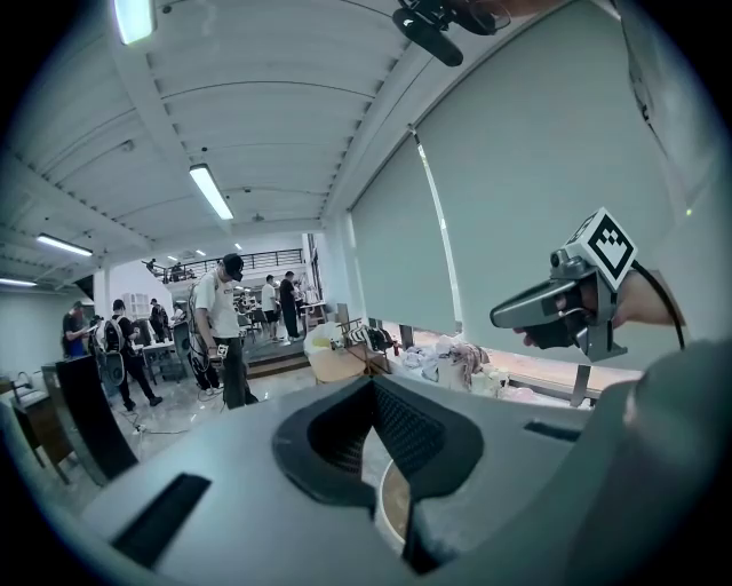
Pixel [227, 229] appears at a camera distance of 2.62 m.
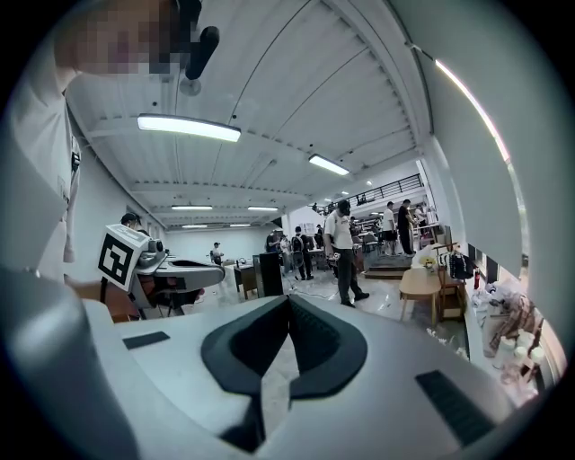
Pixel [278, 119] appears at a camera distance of 1.61 m.
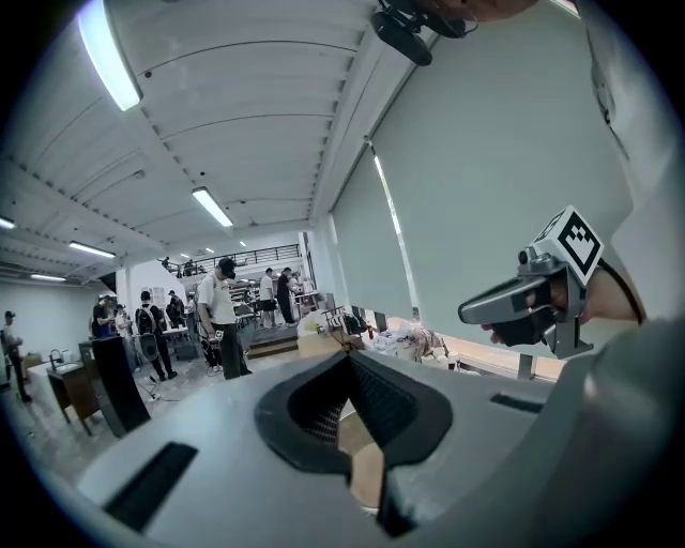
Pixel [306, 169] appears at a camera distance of 2.12 m.
